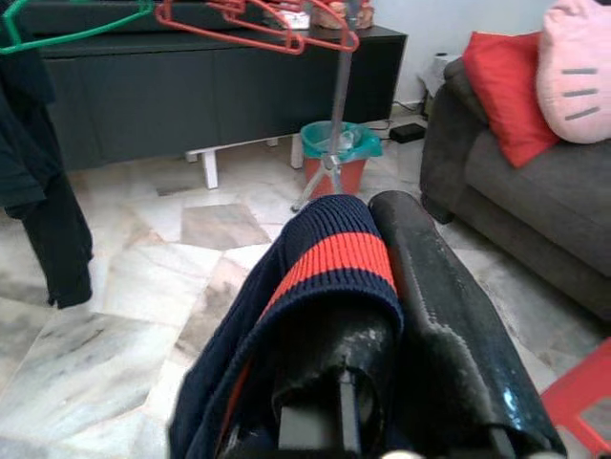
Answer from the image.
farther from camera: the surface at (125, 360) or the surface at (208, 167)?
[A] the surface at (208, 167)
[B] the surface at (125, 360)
A

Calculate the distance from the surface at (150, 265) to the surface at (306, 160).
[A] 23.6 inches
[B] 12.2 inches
A

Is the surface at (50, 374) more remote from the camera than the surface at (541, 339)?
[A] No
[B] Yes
A

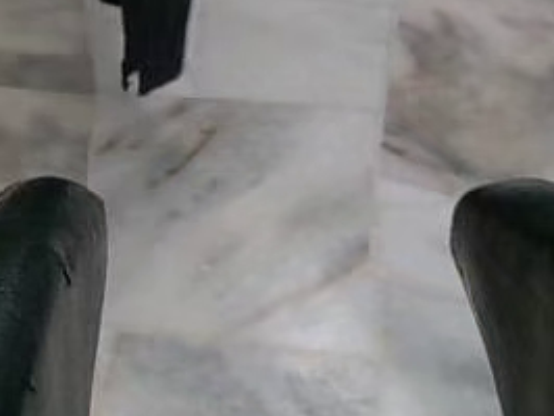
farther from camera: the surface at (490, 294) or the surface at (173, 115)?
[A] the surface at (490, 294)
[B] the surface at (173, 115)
B

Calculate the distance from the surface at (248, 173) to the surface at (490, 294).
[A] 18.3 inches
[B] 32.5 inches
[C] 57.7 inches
B

